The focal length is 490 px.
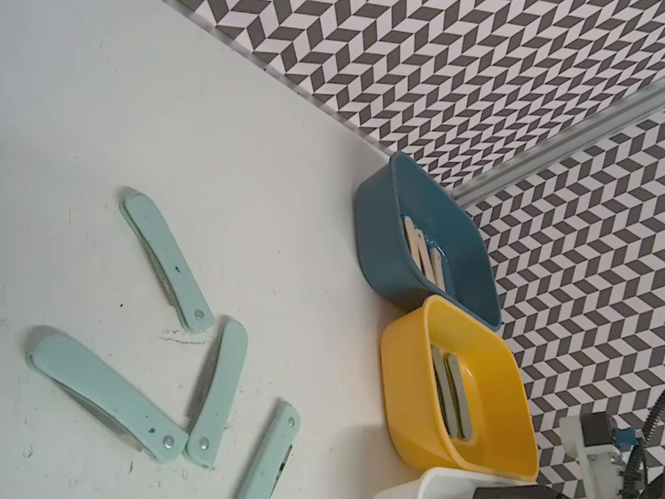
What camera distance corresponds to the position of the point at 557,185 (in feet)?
2.877

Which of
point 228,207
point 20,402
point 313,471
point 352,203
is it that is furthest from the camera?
point 352,203

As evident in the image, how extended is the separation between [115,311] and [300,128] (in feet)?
1.068

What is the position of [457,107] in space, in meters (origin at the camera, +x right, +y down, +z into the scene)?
(0.186, -0.194, 0.735)

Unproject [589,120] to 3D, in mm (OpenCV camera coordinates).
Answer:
(424, -199, 823)

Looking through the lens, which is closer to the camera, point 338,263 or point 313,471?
point 313,471

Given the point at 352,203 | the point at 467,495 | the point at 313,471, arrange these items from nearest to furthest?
the point at 313,471 → the point at 467,495 → the point at 352,203

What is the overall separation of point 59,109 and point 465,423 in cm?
52.2

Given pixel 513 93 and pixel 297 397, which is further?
pixel 513 93

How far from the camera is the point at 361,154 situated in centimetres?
67.5

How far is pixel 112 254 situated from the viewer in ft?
1.055

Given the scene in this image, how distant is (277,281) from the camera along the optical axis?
445mm

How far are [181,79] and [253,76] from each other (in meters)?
0.106

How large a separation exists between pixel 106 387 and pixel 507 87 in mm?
645

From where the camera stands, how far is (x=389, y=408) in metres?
0.490

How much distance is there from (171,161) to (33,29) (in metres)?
0.120

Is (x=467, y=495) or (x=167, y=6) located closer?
(x=167, y=6)

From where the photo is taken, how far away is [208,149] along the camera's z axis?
17.03 inches

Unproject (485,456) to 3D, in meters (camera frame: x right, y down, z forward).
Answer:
(0.192, 0.244, 0.617)

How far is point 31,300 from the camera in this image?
0.269 m

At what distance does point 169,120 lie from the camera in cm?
40.7

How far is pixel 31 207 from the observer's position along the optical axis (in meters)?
0.290

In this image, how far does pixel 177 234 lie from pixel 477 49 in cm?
46.4
